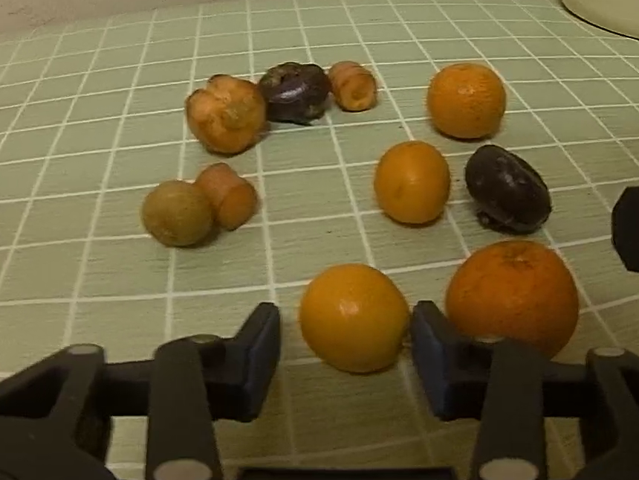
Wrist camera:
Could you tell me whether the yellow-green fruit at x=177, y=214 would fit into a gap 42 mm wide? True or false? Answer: True
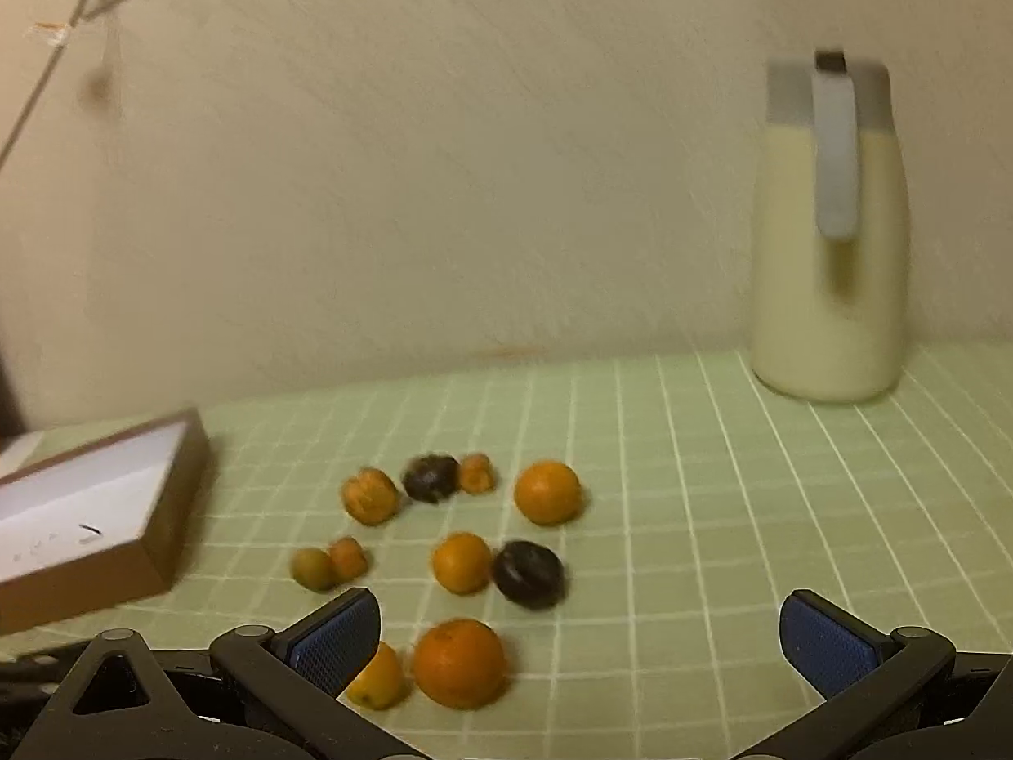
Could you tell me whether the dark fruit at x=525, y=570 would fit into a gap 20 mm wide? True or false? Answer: False
